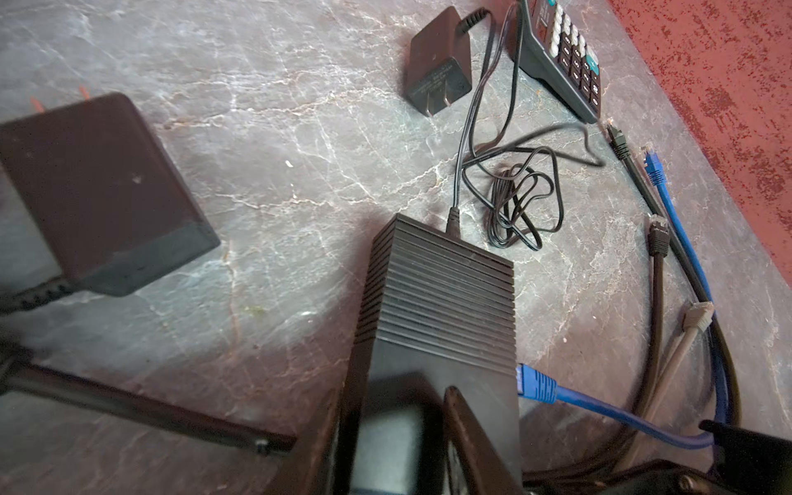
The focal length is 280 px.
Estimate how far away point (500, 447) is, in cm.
10.3
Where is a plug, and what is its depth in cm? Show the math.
Position in the image: (438, 83)
Edge pixels: (408, 62), (471, 60)
Size in the image = sqrt((471 - 408)^2 + (62 - 60)^2) = 63 px
Actual size ≈ 3.9 cm
Distance = focal length * actual size / size in the image = 280 * 3.9 / 63 = 17.3 cm
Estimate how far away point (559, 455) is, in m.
0.145
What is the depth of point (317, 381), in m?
0.111
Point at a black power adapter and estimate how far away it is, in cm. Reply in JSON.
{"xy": [92, 172], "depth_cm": 8.2}
